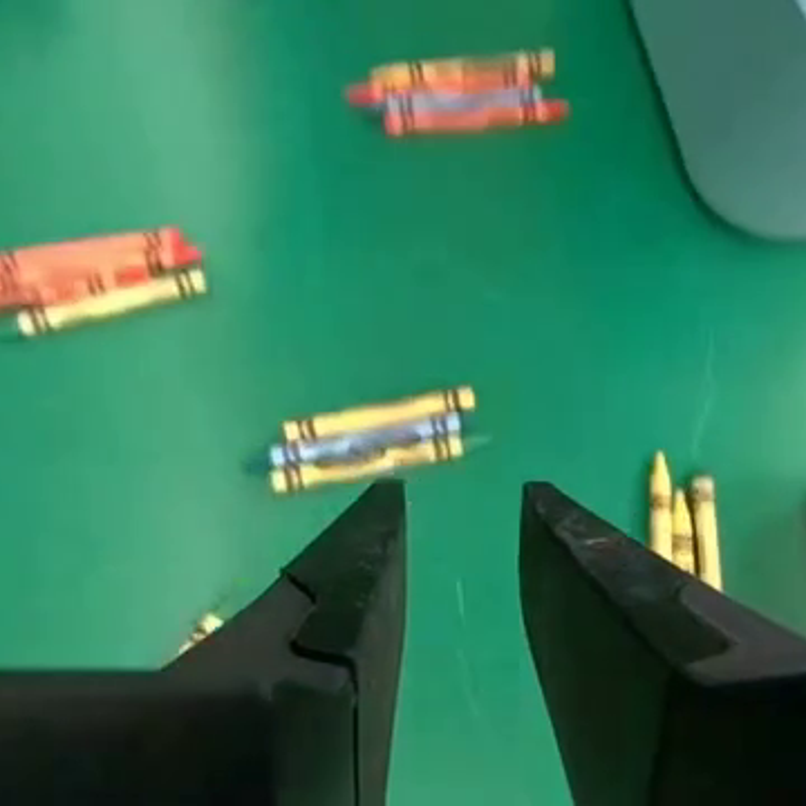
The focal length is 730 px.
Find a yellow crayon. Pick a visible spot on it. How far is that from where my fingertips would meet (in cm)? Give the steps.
Where the fingertips would meet: pixel (475, 522), depth ≈ 10.9 cm
Yellow crayon: pixel (184, 283), depth ≈ 31.3 cm
Ahead = object depth - fingertip depth = 31.3 - 10.9 = 20.4 cm
Right of the fingertips ≈ -10.5 cm
Down from the fingertips ≈ -6.8 cm
Distance = sqrt(ahead^2 + right^2 + down^2) = sqrt(20.4^2 + (-10.5)^2 + (-6.8)^2) = 23.9 cm
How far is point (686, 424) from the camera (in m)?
0.316
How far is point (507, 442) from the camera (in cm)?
30.7
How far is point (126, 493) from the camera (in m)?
0.287
